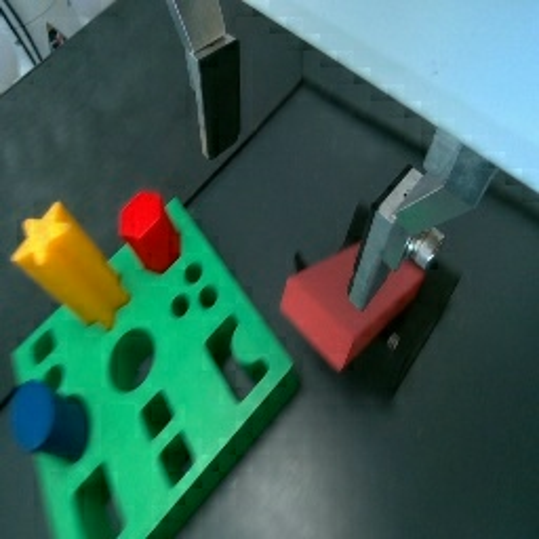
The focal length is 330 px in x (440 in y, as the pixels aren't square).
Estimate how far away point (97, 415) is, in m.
0.320
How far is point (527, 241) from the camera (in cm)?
35.5
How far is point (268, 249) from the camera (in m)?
0.420
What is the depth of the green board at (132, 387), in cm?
33.7
